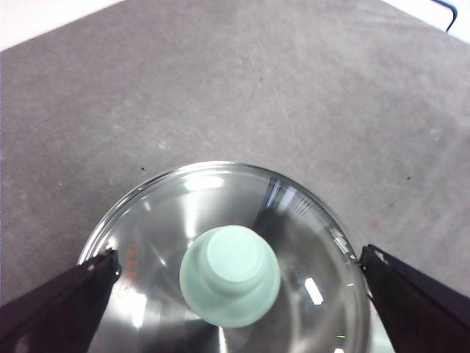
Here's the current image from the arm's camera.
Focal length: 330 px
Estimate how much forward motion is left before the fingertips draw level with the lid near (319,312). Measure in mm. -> Roughly 47 millimetres.
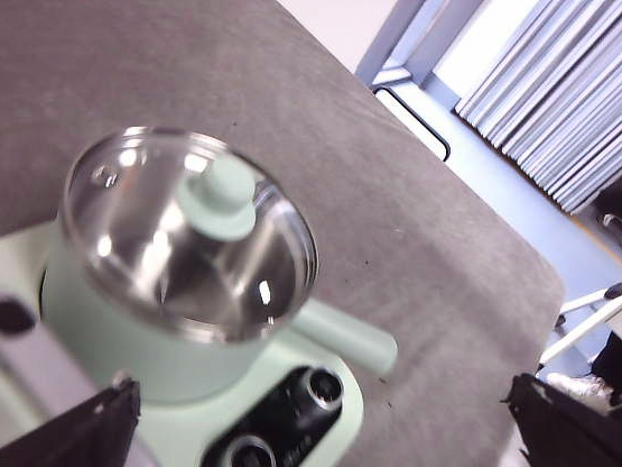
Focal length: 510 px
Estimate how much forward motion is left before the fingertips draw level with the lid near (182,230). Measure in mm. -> Roughly 173 millimetres.
